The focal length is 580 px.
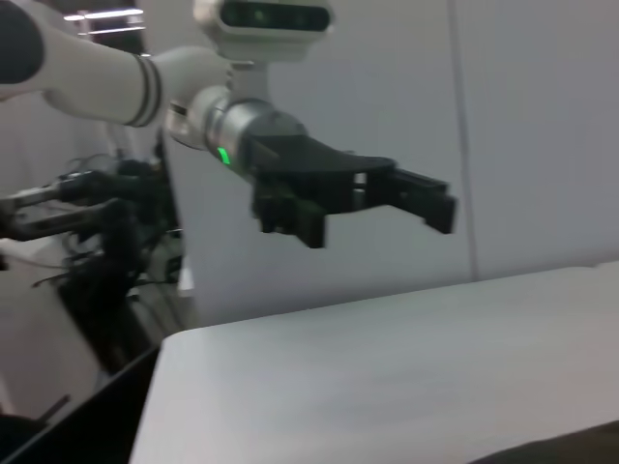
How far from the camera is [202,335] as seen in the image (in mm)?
750

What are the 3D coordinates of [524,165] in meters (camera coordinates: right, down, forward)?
(0.298, -0.097, 0.840)

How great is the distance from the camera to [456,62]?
801 mm

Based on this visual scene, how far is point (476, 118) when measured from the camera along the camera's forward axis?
0.819 m

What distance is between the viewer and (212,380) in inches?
24.15

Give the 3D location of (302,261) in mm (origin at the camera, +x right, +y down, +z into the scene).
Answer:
(-18, 39, 825)

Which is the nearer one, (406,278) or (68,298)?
(406,278)

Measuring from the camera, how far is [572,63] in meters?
0.817

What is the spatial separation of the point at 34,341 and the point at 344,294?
118.0 cm

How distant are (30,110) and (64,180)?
2.147 meters

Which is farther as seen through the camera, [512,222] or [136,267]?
[136,267]

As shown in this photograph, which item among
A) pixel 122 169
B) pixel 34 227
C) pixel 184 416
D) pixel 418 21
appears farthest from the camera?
pixel 122 169

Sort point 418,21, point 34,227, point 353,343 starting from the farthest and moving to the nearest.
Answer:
point 34,227 → point 418,21 → point 353,343

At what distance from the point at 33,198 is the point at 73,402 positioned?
61.6 centimetres

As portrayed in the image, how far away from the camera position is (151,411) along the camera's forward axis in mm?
561

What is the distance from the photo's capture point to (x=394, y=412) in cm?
50.2

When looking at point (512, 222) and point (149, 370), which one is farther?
point (512, 222)

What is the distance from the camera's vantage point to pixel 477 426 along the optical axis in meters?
0.465

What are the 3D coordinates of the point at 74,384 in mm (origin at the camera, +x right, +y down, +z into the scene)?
(-690, 433, 1701)

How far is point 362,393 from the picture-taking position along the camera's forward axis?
0.544 metres

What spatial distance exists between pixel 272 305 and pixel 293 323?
82mm

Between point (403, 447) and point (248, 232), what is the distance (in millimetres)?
423

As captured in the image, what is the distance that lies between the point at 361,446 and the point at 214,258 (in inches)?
16.22
